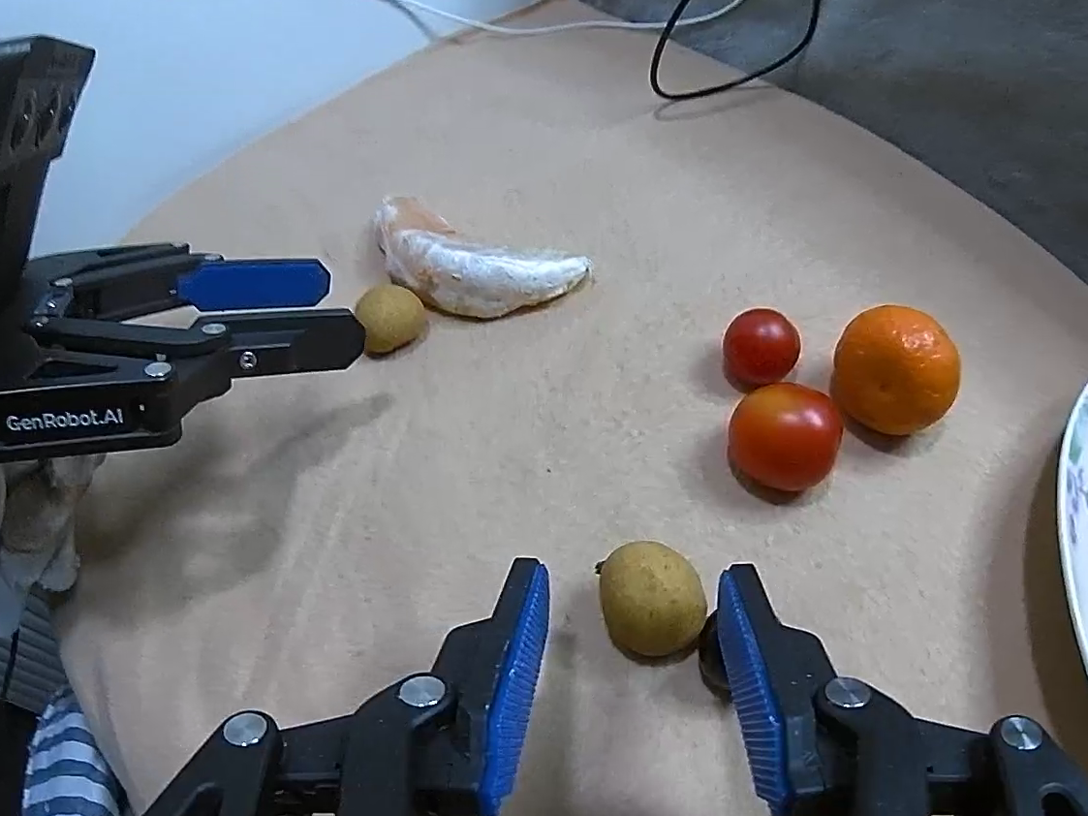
Operator: Is the medium orange at (894, 360)'s pixel column index in the image lower than the peeled pale segment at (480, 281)'s?
Robot: no
Operator: Want the medium orange at (894, 360) closer to the image centre? Push it from which side, right or left?
Robot: right
Operator: Suppose each object is pasted where the other one was. Is the peeled pale segment now to the left or right of the small tan round fruit at (652, 592)?
Robot: right
Operator: If the small tan round fruit at (652, 592) were picked up and set down right beside the peeled pale segment, would it have moved mostly toward the camera or away from the camera?
Robot: away from the camera
